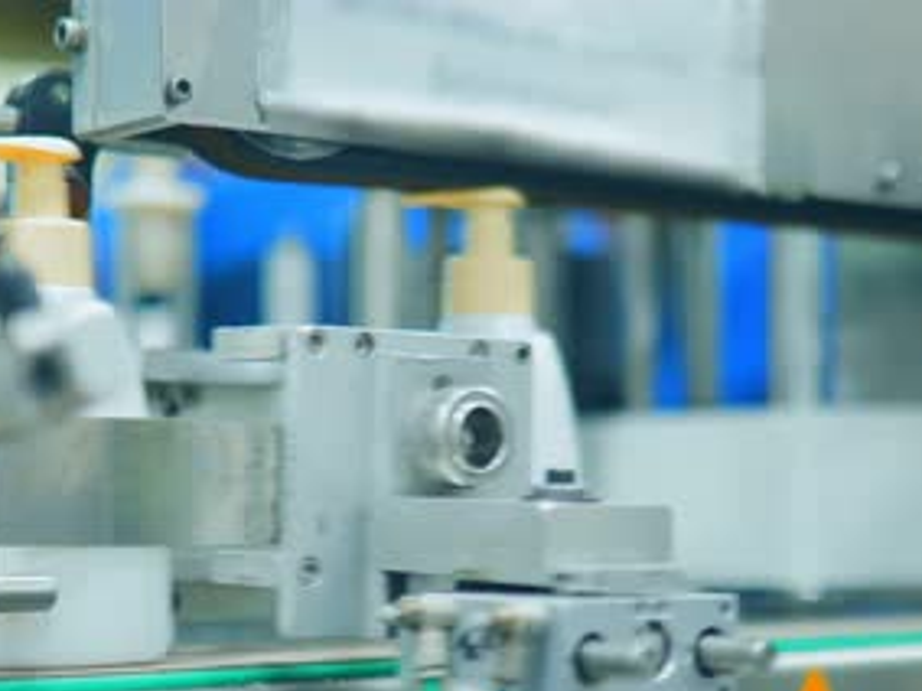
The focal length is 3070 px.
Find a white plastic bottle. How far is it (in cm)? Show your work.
Position in the image: (83, 575)
Endpoints: (57, 138), (76, 666)
Span in pixels = √((76 - 57)² + (666 - 138)²) = 528 px
Actual span ≈ 20.6 cm
Depth = focal length · actual span / span in pixels = 3070 · 20.6 / 528 = 119.8 cm
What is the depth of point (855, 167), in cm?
155.1
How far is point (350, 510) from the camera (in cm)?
122.7
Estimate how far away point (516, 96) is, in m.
1.393
